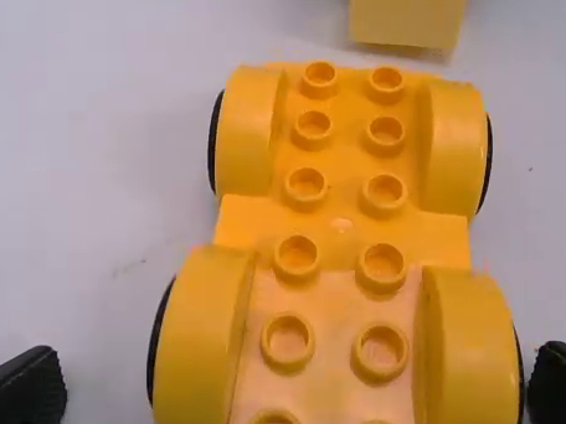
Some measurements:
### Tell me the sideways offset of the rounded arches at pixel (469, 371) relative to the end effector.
right 0.025 m

